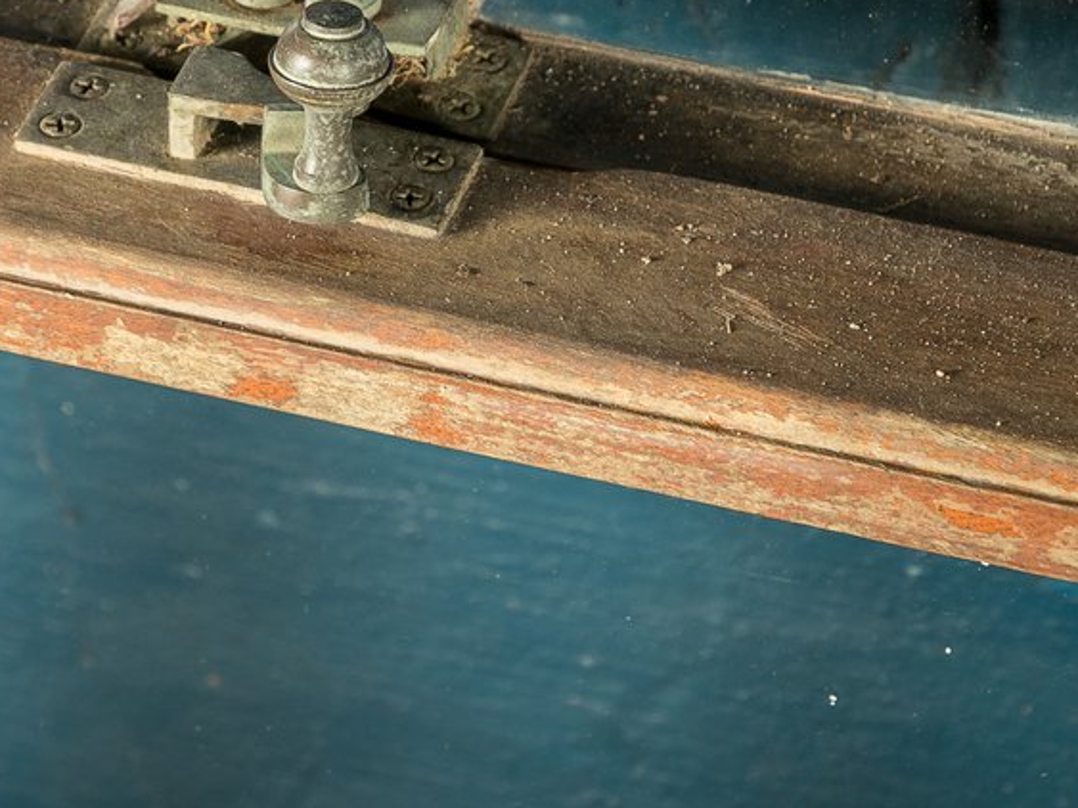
Figure out the length of the metal latch plate located at (234, 161). Report lengths in mm. Just the number. Answer: 74
Any idea how far the metal latch plate located at (234, 161) is from the brass sash lock located at (295, 90) (mm)? Just the number. Answer: 46
